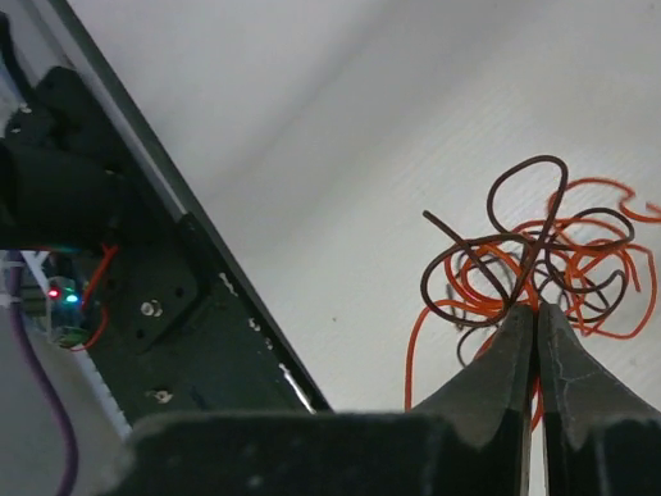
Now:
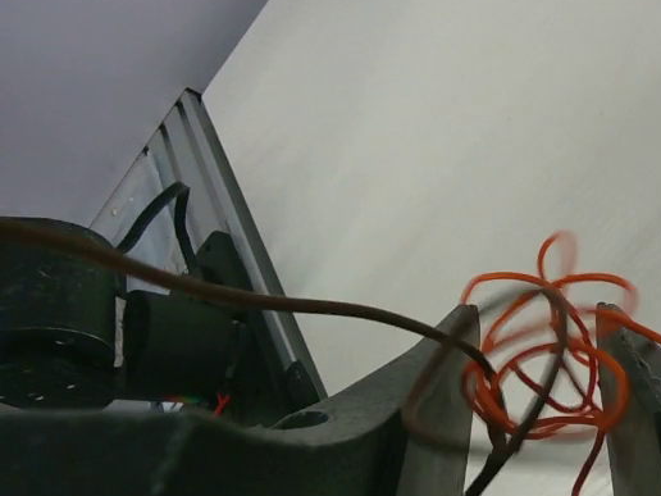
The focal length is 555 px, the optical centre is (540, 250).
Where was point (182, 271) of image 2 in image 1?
[19, 107]
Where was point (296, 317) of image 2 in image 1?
[180, 169]
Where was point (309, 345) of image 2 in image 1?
[199, 198]
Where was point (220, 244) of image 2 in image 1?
[66, 81]
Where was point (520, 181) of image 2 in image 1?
[416, 59]
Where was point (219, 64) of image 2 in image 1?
out of view
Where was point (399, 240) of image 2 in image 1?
[291, 102]
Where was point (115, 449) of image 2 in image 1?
on the gripper
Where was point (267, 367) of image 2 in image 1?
[155, 218]
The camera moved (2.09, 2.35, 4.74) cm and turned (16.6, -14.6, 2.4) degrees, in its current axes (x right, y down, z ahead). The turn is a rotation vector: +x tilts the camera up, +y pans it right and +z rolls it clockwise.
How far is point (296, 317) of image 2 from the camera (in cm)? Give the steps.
Same point in image 1: (180, 169)
Lens distortion: small
With the camera's turn undone = (180, 169) rotated by (-16.6, 14.6, -2.4) degrees = (356, 342)
Shift in x = 356 − 296 = 60 px
Pixels from centre = 356 − 540 = -184 px
Depth = (focal length × move right − pixels from centre × move ahead) / shift = (555 × 2.09 − (-184) × 4.74) / 60 = (1159.95 − (-872.16)) / 60 = 2032.11 / 60 = 33.9 cm
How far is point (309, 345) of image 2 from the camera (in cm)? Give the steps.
Same point in image 1: (199, 198)
Lens distortion: small
With the camera's turn undone = (199, 198) rotated by (-16.6, 14.6, -2.4) degrees = (369, 368)
Shift in x = 369 − 309 = 60 px
Pixels from centre = 369 − 540 = -171 px
Depth = (focal length × move right − pixels from centre × move ahead) / shift = (555 × 2.09 − (-171) × 4.74) / 60 = (1159.95 − (-810.54)) / 60 = 1970.49 / 60 = 32.8 cm
